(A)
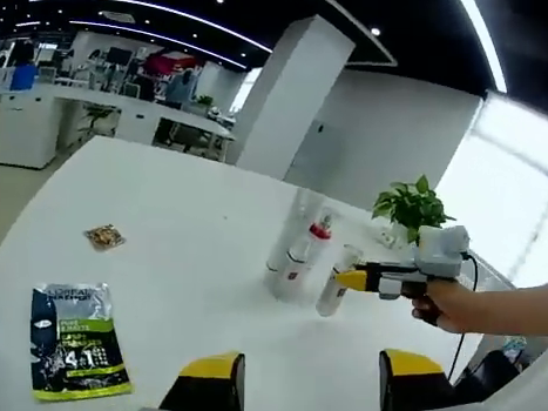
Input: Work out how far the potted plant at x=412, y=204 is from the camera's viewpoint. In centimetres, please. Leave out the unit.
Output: 99
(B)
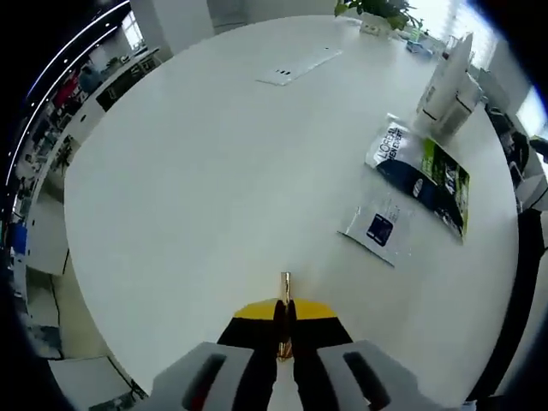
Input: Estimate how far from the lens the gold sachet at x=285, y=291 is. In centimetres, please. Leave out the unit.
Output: 13
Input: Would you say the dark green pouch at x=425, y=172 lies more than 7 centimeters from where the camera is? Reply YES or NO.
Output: YES.
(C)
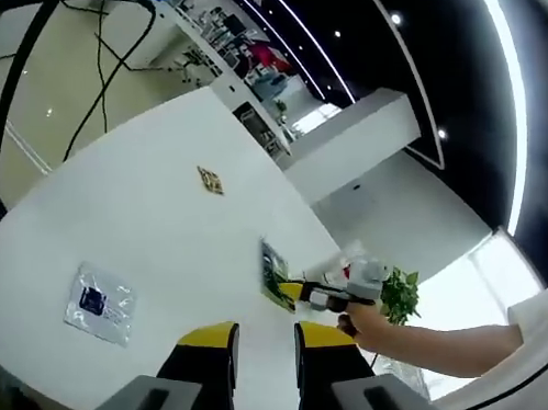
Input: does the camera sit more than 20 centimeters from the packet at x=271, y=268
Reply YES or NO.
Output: YES.
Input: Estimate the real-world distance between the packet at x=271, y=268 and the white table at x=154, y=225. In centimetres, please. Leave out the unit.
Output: 28
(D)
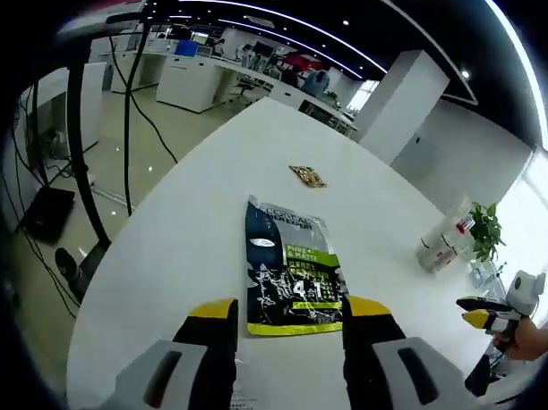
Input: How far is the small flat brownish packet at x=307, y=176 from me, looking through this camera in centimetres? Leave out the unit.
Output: 34
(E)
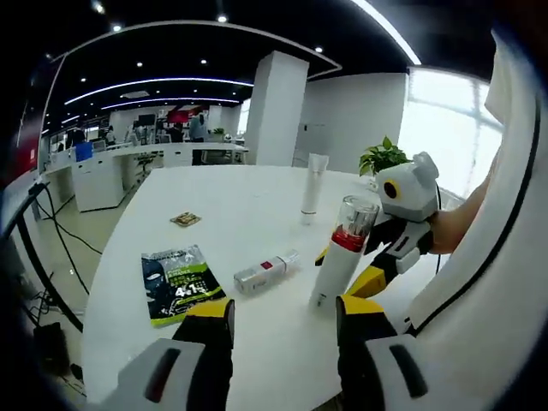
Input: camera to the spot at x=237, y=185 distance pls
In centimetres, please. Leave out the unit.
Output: 73
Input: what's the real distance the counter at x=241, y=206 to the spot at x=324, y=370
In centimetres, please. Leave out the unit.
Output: 48
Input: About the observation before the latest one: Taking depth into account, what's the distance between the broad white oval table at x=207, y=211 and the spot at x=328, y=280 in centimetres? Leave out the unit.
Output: 15
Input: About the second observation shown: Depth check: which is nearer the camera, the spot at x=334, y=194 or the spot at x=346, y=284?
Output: spot at x=346, y=284
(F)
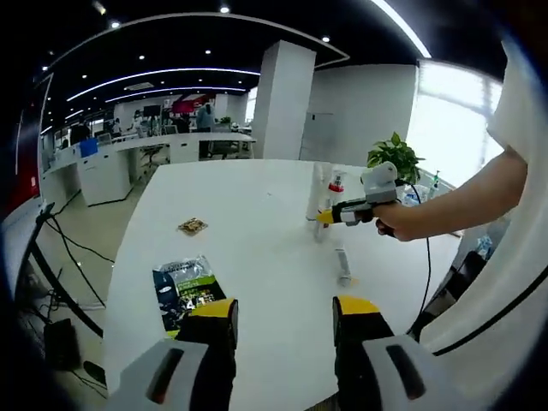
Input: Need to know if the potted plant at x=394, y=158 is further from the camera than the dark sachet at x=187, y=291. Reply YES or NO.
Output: YES.
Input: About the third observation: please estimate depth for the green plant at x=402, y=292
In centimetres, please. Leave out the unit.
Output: 101
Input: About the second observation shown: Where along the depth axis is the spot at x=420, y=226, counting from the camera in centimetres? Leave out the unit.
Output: 14
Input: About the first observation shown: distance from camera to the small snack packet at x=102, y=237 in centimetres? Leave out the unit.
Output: 35
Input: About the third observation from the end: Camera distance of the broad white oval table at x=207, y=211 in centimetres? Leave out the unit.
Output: 19
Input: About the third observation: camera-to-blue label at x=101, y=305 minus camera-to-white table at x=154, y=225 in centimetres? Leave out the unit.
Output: -11
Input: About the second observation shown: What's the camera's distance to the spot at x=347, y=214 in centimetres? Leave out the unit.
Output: 15
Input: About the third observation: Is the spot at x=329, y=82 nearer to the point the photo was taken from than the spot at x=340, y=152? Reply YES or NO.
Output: NO.
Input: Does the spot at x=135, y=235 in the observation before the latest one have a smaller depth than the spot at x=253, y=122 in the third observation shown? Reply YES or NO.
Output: YES.
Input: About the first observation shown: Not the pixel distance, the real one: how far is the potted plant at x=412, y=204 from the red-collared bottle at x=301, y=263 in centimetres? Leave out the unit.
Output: 83
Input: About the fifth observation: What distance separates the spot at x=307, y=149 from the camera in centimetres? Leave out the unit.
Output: 352
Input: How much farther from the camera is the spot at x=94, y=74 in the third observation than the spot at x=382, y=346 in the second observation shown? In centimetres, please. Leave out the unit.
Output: 113
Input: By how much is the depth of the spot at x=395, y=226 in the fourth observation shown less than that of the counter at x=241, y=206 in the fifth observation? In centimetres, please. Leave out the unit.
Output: 16
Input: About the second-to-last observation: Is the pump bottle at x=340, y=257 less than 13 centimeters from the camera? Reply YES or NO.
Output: NO.
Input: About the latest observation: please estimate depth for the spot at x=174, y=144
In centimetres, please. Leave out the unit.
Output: 184
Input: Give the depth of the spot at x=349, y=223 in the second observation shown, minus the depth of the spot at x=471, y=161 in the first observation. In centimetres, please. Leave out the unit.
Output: -180
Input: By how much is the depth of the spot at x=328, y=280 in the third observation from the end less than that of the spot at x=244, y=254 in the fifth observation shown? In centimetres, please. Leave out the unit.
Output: 15
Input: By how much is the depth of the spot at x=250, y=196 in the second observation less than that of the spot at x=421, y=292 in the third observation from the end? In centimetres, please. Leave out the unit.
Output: 8
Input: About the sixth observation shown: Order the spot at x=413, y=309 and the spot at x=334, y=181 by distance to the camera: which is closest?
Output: spot at x=413, y=309
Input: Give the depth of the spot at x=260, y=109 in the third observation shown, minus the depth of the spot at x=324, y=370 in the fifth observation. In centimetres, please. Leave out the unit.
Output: 237
